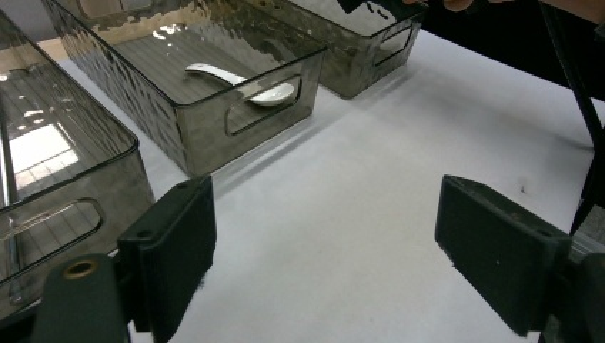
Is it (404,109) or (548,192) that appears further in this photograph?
(404,109)

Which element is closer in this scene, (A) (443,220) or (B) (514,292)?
(B) (514,292)

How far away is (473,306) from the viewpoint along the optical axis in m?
0.214

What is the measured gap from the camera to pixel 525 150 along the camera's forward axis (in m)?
0.340

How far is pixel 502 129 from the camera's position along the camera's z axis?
1.188 feet

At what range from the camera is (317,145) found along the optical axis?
0.995 feet

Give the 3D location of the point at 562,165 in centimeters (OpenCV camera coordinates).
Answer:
(28.1, -0.7, 33.1)

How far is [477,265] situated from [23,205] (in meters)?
0.185

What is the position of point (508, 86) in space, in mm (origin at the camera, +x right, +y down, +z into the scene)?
(292, -121, 436)

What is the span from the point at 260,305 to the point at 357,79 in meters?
0.255

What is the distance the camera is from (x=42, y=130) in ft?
0.877

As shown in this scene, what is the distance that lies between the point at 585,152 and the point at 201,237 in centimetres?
44.3

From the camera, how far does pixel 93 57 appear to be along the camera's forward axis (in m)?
0.281

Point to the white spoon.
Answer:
[276,95]

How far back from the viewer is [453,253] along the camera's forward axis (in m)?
0.092

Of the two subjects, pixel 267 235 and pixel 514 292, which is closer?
pixel 514 292

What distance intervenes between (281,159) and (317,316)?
5.46 inches

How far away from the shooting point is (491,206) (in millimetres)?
77
